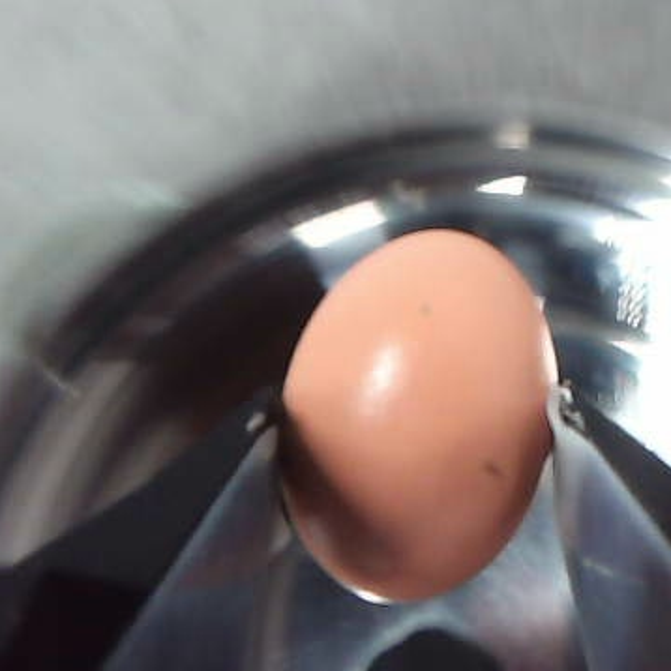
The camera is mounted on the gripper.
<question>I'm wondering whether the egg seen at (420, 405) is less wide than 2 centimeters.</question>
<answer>No.</answer>
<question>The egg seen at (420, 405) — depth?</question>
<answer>113 millimeters.</answer>
